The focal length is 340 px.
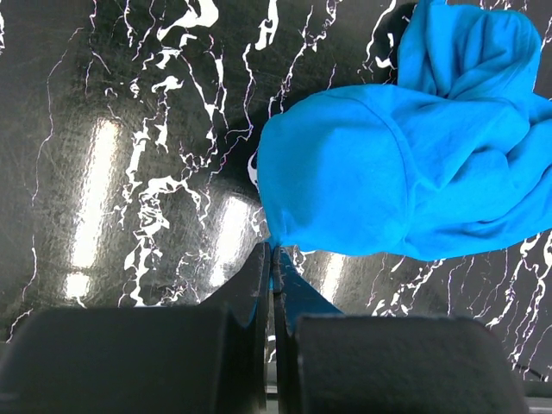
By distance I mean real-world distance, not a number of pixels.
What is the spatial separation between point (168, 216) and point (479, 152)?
0.258m

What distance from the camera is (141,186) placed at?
264 millimetres

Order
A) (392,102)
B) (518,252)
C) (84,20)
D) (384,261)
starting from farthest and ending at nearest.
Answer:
(518,252), (384,261), (392,102), (84,20)

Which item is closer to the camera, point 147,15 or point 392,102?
point 147,15

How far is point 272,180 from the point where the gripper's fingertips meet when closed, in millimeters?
87

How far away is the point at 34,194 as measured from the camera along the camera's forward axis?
24.4 centimetres

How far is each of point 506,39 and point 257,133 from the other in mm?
223

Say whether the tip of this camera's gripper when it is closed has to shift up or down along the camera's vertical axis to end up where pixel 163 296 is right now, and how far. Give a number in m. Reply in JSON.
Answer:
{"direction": "down", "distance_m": 0.055}

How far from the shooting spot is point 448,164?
252 mm

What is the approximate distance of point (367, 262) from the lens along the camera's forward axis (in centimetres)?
34.3

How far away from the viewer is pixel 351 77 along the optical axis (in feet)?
0.959

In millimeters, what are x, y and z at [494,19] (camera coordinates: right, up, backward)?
(182, 160, -278)

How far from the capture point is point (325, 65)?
0.930 feet

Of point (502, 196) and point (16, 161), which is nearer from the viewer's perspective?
point (16, 161)

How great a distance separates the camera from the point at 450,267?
0.376 m

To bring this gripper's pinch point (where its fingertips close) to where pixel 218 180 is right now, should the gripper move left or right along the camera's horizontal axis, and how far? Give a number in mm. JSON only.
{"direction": "left", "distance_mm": 47}

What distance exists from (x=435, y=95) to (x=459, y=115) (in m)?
0.047

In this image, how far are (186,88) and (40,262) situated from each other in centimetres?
17.5

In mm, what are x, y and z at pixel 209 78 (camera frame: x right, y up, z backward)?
(-53, 103, -260)

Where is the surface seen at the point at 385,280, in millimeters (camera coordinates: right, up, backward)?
(115, -75, -354)

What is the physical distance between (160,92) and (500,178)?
0.275 m

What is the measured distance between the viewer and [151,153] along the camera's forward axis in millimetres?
260

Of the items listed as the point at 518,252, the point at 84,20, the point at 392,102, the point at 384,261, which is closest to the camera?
the point at 84,20

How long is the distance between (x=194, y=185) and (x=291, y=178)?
93mm

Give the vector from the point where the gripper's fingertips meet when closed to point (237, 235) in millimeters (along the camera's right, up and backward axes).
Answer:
(-33, -3, -147)

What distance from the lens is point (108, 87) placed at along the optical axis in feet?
0.793

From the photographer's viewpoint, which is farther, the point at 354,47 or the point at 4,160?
the point at 354,47
